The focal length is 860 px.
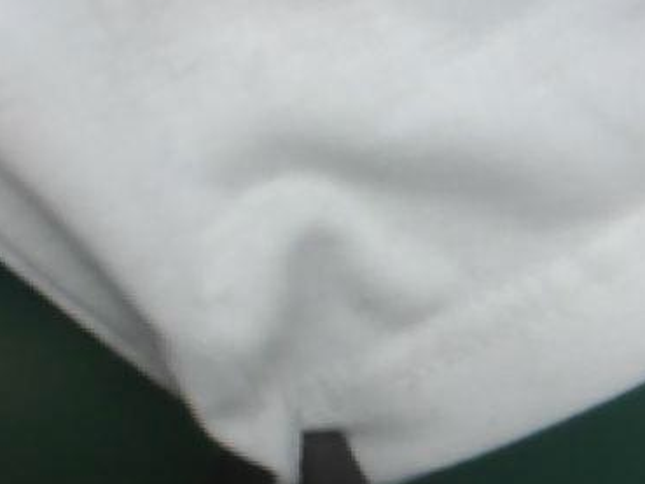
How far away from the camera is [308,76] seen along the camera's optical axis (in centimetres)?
11.8

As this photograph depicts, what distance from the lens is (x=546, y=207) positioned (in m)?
0.123

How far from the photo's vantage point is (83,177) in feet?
0.373

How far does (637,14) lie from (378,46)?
0.036m

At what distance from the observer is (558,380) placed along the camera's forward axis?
122 mm

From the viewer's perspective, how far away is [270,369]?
4.69 inches

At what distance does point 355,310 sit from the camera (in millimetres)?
122

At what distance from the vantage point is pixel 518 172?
12.0cm

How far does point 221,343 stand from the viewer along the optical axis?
0.381ft

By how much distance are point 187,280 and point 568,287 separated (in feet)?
0.175

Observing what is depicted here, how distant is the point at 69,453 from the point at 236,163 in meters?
0.046

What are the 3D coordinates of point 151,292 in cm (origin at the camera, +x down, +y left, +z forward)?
(0.7, 2.3, 11.5)

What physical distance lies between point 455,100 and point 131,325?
0.175ft

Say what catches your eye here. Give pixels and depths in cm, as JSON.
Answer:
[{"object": "T-shirt", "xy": [308, 152], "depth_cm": 11.9}]

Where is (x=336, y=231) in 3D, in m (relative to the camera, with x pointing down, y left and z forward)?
(-0.001, -0.002, 0.120)
